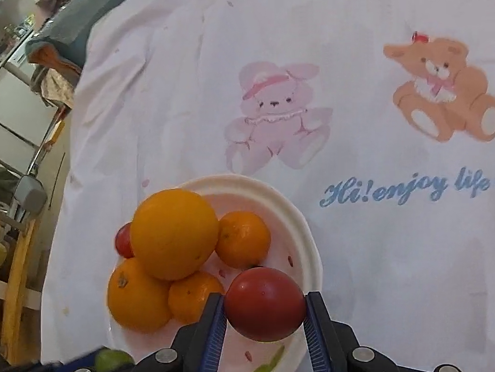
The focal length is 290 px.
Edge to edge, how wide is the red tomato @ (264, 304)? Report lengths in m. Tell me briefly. That'd be about 0.032 meters.
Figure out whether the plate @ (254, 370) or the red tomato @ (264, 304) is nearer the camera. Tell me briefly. Should be the red tomato.
